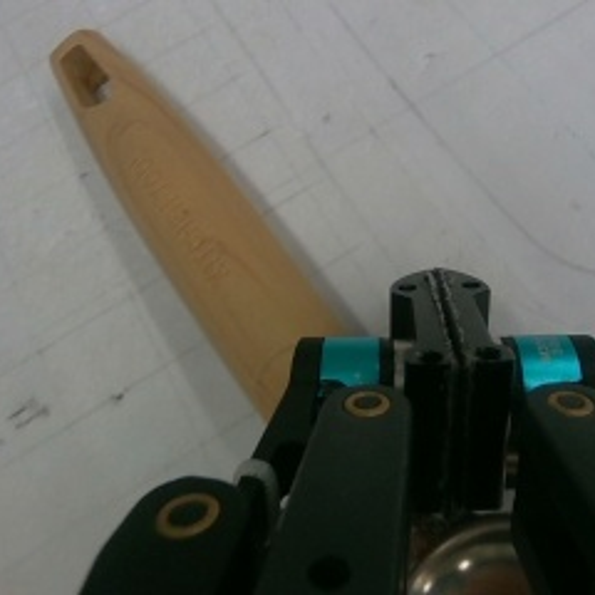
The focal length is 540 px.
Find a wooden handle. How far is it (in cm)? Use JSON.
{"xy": [256, 303], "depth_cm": 10.0}
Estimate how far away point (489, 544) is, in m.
0.077
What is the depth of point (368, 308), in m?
0.116
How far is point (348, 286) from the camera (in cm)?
11.8
